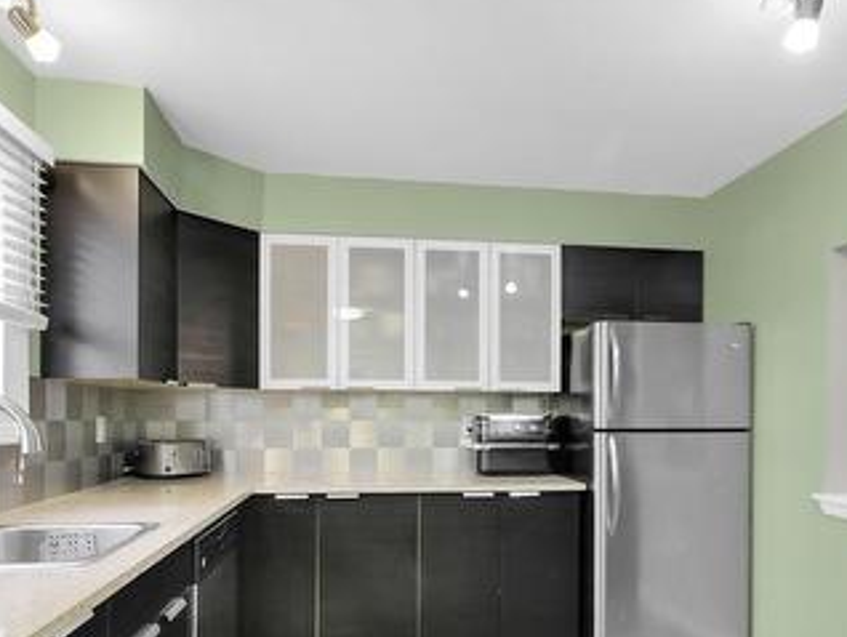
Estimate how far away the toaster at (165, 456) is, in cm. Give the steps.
Edges: (128, 458), (212, 458)
Real size: about 40.7 cm
Size in pixels = 212 - 128 = 84 px
Focal length: about 580 px
Distance from the camera = focal length * real size / size in pixels = 580 * 40.7 / 84 = 281.0 cm
